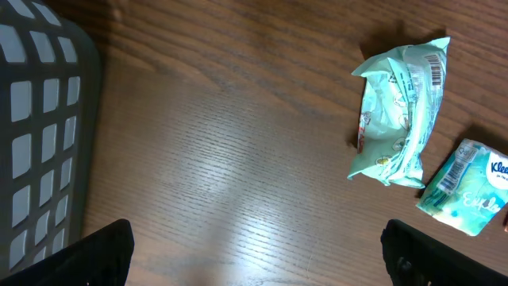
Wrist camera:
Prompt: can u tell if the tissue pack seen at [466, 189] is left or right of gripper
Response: right

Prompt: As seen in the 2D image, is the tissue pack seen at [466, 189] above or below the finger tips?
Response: above

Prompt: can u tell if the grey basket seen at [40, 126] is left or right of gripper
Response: left

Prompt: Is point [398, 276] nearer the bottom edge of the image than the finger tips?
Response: yes

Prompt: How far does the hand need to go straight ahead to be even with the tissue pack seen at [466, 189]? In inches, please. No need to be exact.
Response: about 4 in

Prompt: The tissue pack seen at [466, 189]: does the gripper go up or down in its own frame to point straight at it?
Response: down

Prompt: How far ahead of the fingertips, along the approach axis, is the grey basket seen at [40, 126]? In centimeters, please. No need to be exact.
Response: about 8 cm

